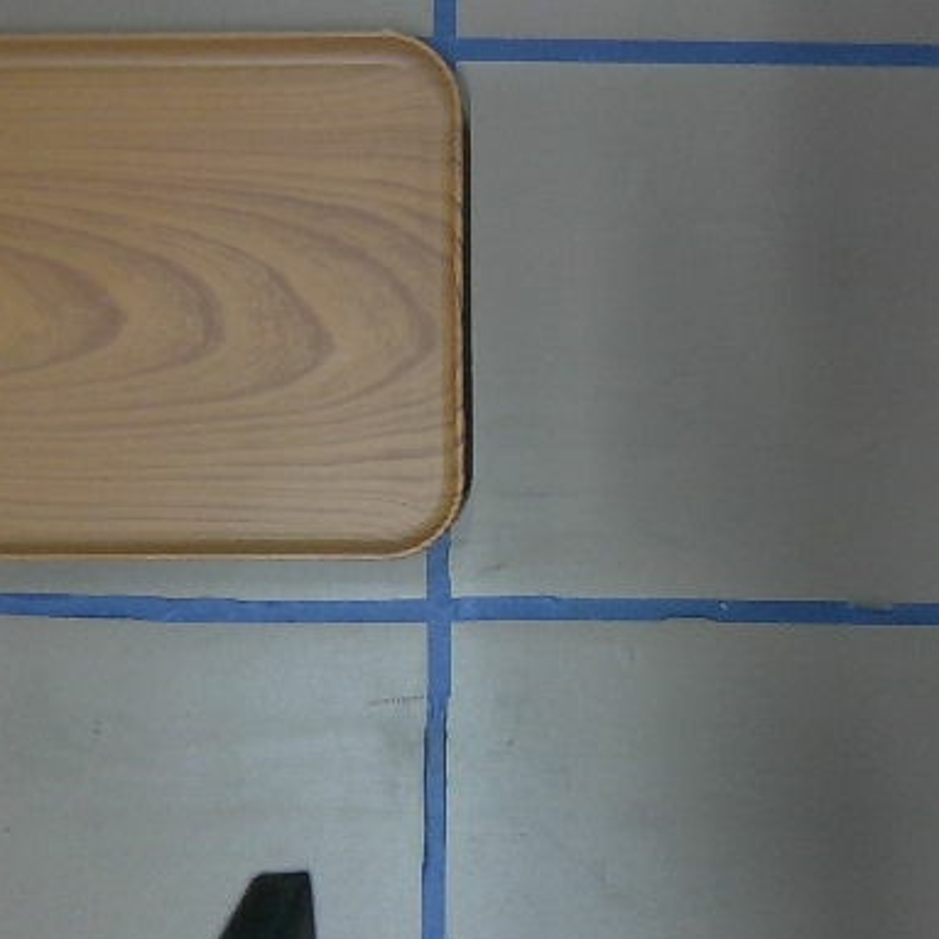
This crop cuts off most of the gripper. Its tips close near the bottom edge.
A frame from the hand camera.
**Question:** How far ahead along the tool axis is the tray at (121, 292) from the TCP? (in inches) Use a full sentence.
**Answer:** Along the tool axis, the tray at (121, 292) sits beyond the tool tip by 13.5 inches.

**Question:** With depth held fixed, what translation aligns the gripper with the tray at (121, 292)? (in inches) Use a full sentence.
**Answer:** In the plane at right angles to the fingers, the tool must move to align with the tray at (121, 292) by 8.1 inches left and 4.2 inches up.

